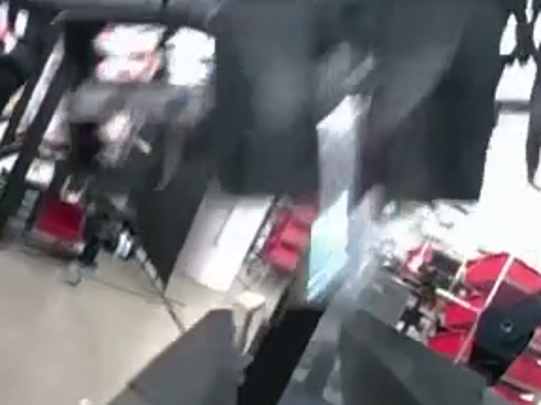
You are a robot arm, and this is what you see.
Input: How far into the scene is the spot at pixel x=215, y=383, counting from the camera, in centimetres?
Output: The spot at pixel x=215, y=383 sits about 7.5 cm away.
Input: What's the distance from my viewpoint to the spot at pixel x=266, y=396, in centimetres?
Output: Roughly 56.3 cm from the viewpoint.
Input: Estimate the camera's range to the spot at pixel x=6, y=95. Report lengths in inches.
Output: It's about 17.9 in away.
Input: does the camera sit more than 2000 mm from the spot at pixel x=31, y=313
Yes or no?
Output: yes
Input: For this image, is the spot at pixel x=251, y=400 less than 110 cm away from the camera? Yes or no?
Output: yes
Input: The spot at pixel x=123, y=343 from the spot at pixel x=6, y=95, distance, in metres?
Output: My estimate is 3.236 m.
